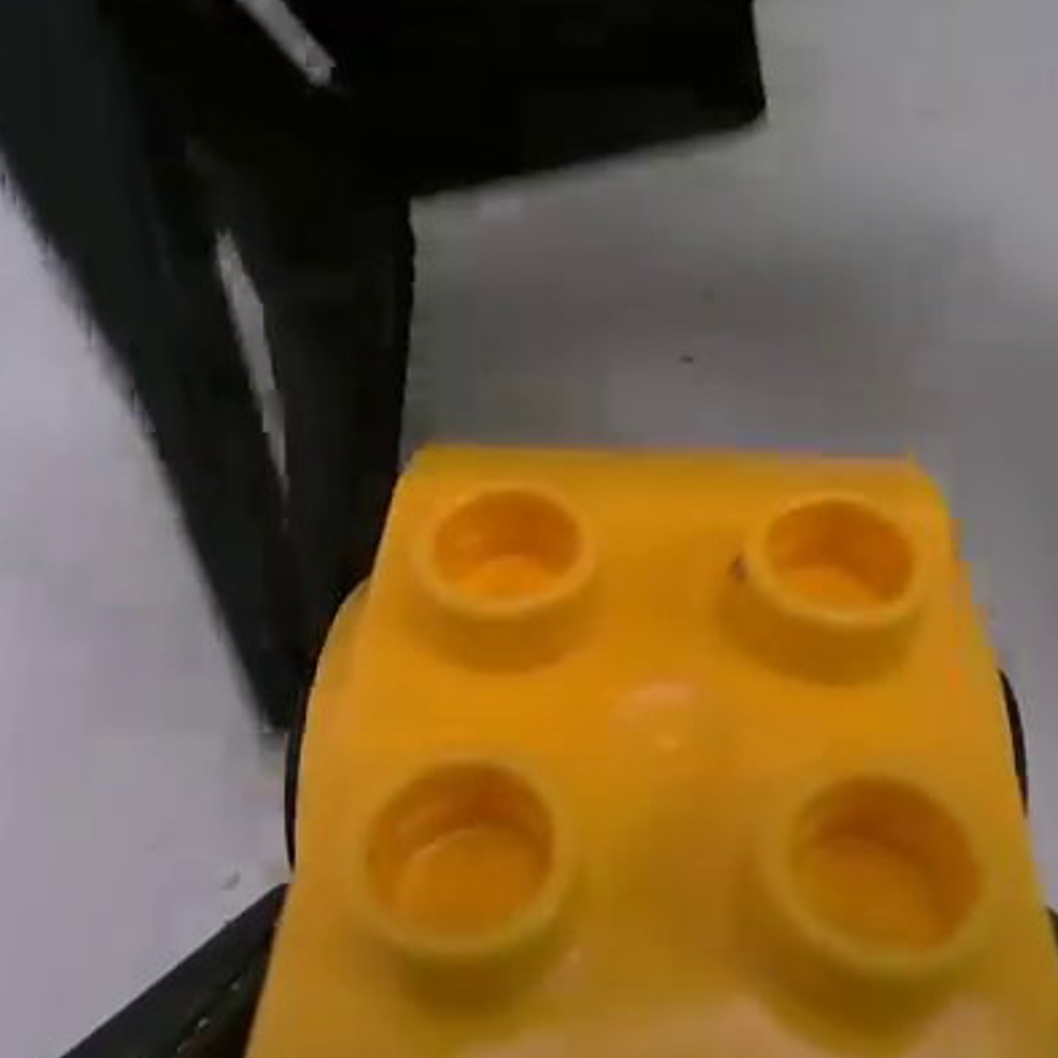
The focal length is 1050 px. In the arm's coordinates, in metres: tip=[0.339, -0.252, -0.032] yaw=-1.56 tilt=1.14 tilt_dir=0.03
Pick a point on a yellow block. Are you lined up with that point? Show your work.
Yellow block: at (664, 911)
Spot straight below the gripper: (635, 952)
Gap right in the image ≈ 0.003 m
Gap up in the image ≈ -0.010 m, after correcting for the viewing angle (in raw pixels, the point is above the landing spot)
Image right, in the arm's axes = (cos(yaw), sin(yaw)) = (cos(-1.56), sin(-1.56)) = (0.011, -1.000)
Image up, in the arm's axes = (-sin(yaw), cos(yaw)) = (1.000, 0.011)
Move = gap right × image right + gap up × image up = 0.003 × (0.011, -1.000) + (-0.010) × (1.000, 0.011) = (-0.010, -0.003) m
New position = tip + move = (0.339, -0.252) + (-0.010, -0.003) = (0.329, -0.255) m
Distance to move = √((-0.010)² + (-0.003)²) = 0.010 m
Lined up (within 0.02 m)? 0.010 < 0.02, so yes
